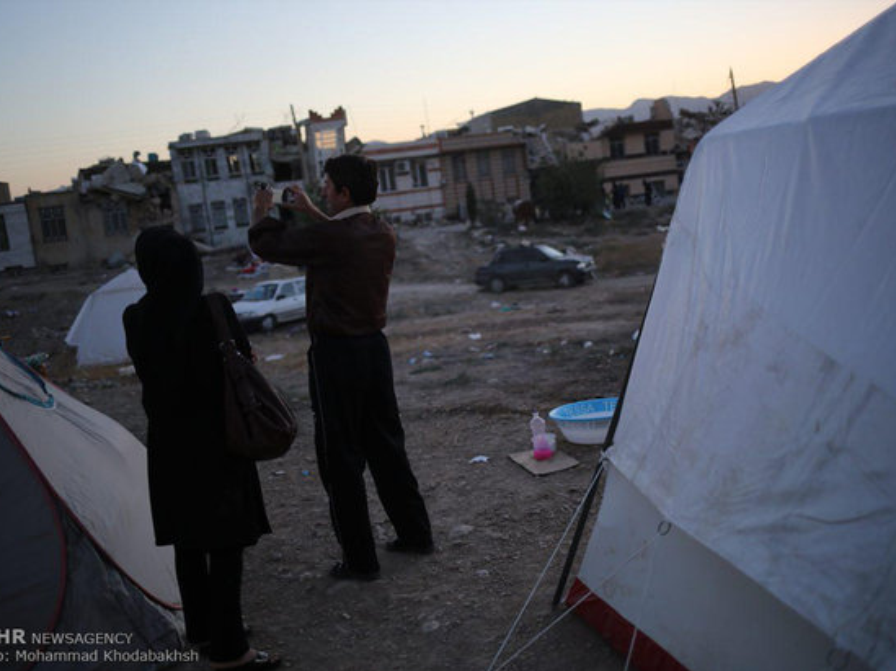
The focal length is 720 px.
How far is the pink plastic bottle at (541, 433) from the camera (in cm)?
501.2
